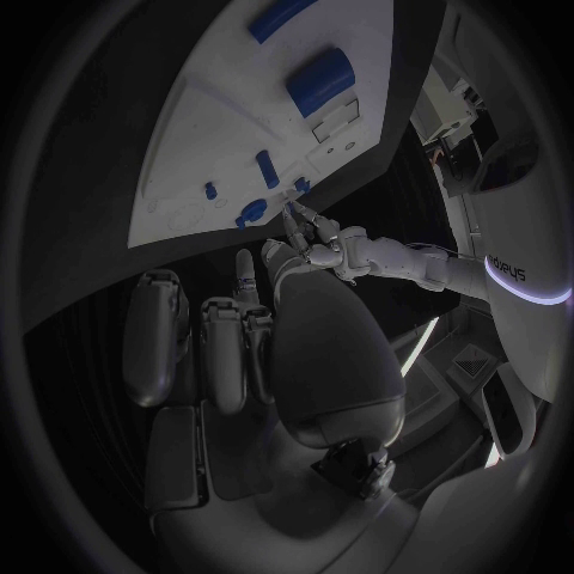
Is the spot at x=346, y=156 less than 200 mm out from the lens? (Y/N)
N.

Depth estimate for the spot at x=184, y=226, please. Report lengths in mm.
244 mm.

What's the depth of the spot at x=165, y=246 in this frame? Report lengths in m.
0.264 m.

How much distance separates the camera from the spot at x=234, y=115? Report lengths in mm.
107 mm.

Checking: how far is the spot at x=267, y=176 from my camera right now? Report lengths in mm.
174 mm.

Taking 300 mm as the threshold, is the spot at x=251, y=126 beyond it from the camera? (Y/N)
N.

